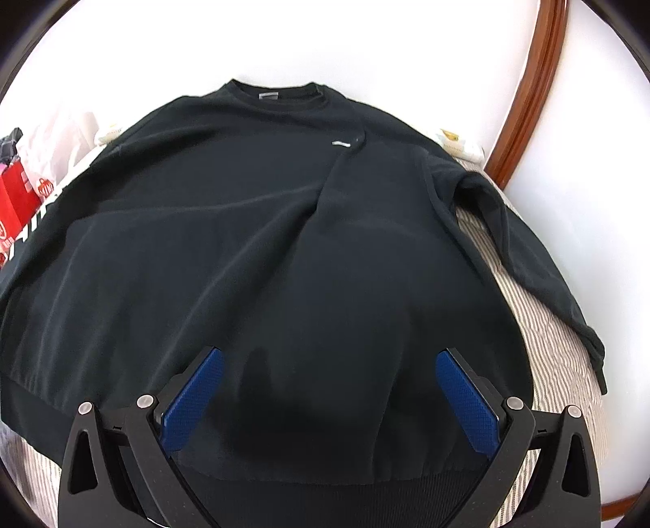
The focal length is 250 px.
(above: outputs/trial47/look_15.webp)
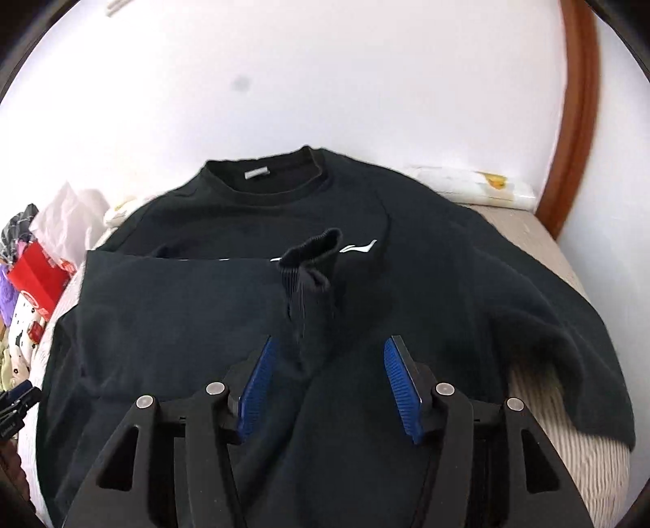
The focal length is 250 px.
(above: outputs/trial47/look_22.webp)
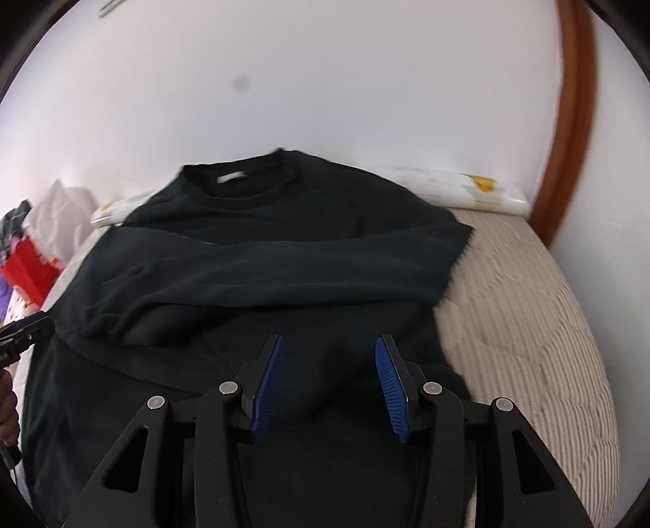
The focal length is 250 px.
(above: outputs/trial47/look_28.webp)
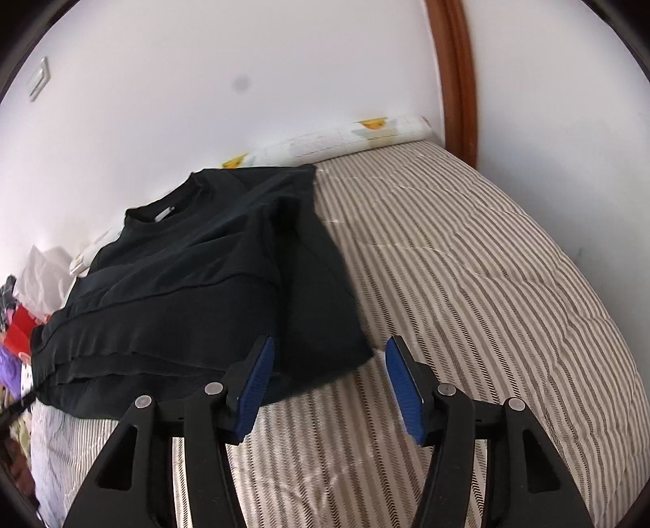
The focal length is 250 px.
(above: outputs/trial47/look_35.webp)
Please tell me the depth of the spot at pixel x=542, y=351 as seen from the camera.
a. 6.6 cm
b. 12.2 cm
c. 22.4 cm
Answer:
b
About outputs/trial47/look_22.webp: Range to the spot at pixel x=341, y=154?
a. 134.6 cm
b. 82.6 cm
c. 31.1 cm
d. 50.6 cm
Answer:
c
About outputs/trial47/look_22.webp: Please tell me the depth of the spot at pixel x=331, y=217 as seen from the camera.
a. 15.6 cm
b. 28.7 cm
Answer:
b
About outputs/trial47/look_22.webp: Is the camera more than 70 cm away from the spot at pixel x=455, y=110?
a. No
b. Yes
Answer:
a
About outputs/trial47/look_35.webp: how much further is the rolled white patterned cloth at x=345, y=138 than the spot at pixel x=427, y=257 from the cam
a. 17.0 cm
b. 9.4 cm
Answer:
a
